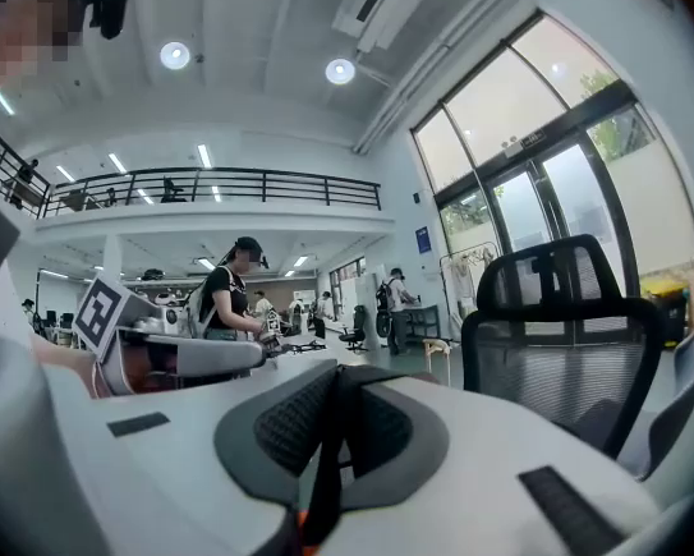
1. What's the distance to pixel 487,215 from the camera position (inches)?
About 100 in from the camera.
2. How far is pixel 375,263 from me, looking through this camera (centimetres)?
Looks like 481 cm.
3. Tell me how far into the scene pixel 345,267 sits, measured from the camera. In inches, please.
The depth is 228 in.
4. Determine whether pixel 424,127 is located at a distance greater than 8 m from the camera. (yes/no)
no
